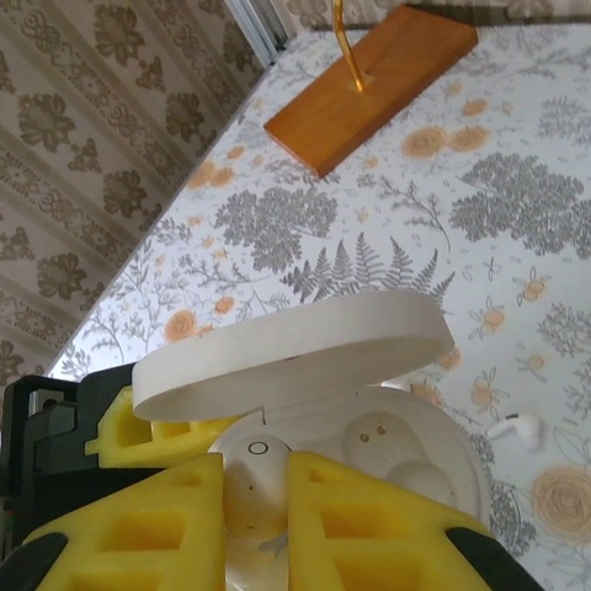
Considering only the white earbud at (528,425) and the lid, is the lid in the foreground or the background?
the foreground
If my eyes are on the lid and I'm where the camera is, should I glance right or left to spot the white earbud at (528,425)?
right
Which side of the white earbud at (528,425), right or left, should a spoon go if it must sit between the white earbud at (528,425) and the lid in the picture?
left
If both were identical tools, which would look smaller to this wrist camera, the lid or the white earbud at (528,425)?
the white earbud
